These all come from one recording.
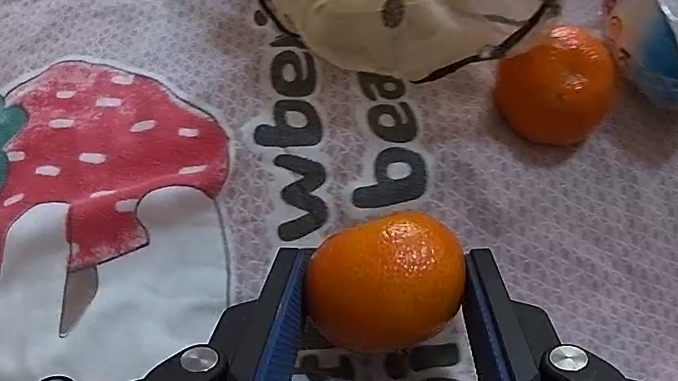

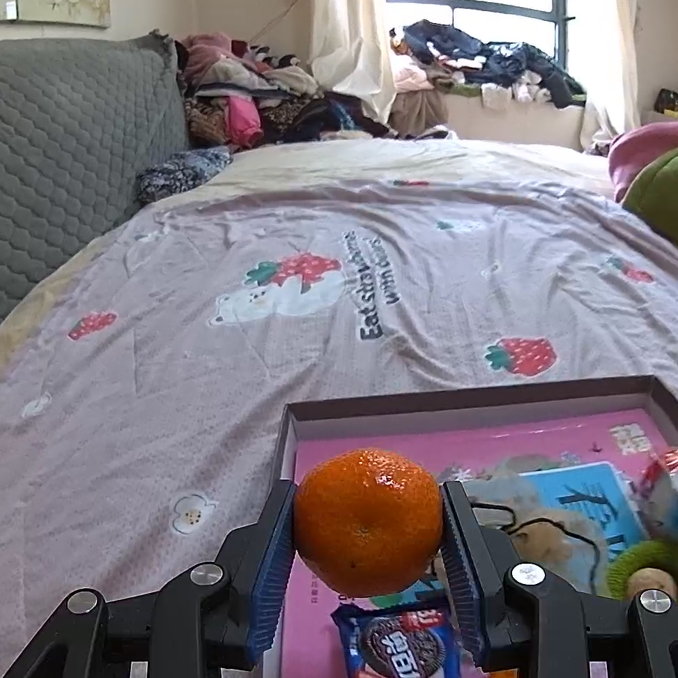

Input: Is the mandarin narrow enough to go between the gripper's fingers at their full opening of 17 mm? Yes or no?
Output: no
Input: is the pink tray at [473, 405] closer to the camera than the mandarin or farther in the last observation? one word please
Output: farther
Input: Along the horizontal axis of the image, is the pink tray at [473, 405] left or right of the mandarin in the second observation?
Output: right
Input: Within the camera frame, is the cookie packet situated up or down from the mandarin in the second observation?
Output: down
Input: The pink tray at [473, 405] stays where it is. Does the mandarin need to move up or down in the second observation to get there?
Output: up
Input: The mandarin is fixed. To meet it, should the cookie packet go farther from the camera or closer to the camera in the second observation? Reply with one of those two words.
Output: closer
